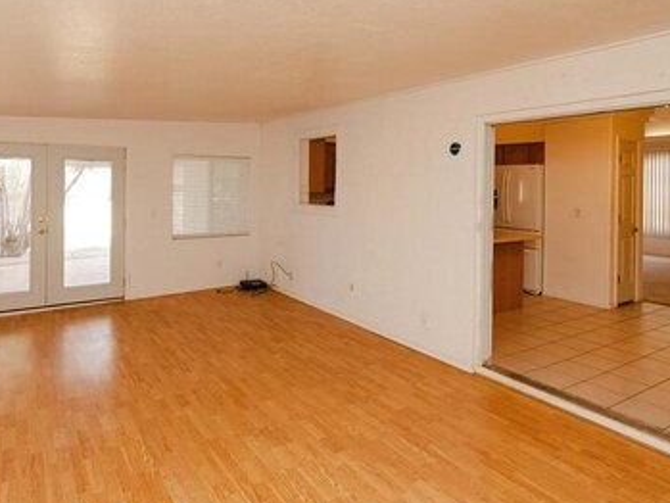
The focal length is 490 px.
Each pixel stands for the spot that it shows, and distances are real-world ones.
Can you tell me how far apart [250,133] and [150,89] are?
2966mm

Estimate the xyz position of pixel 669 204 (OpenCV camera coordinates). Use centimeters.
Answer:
(710, -107, 1078)

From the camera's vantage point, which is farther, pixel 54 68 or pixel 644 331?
pixel 644 331

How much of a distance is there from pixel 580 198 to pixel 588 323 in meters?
1.73

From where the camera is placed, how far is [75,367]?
4220mm

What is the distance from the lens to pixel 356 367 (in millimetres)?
4320

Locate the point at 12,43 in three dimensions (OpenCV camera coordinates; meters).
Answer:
(-1.84, -1.19, 2.65)

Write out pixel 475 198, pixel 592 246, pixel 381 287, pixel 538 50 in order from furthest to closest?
pixel 592 246 → pixel 381 287 → pixel 475 198 → pixel 538 50

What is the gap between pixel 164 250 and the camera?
6711mm

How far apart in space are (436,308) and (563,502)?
209cm

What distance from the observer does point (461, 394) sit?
3804 mm

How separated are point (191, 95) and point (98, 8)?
2410 mm

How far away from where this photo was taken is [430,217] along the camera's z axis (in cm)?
450

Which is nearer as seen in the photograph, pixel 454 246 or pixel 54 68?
pixel 54 68

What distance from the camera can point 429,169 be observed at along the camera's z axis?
14.6 ft

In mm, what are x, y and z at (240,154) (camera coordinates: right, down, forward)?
(-1387, -1446, 7070)

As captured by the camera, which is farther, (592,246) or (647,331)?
(592,246)

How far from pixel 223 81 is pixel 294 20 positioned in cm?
169

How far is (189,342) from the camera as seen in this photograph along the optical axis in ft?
16.2

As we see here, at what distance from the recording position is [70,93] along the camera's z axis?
166 inches

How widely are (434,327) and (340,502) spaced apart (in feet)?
7.43

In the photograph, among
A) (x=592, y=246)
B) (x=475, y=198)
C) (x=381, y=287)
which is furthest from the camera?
(x=592, y=246)

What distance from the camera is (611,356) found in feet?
14.8
